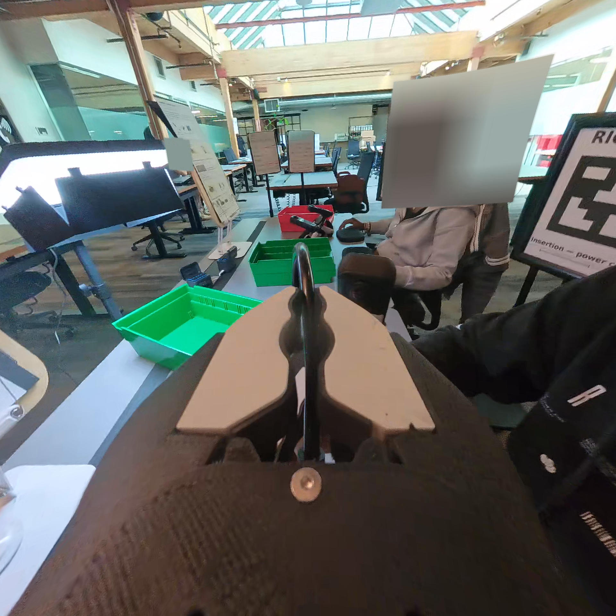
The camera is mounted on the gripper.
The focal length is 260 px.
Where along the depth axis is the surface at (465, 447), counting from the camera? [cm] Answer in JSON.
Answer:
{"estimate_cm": 6.0}
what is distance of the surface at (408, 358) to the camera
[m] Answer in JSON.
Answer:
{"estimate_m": 0.085}
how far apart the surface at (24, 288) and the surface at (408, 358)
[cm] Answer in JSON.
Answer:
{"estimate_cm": 244.6}
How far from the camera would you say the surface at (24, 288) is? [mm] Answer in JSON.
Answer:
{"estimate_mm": 1666}
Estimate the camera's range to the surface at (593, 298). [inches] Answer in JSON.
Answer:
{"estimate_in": 11.5}
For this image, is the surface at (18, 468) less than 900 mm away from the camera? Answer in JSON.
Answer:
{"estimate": true}
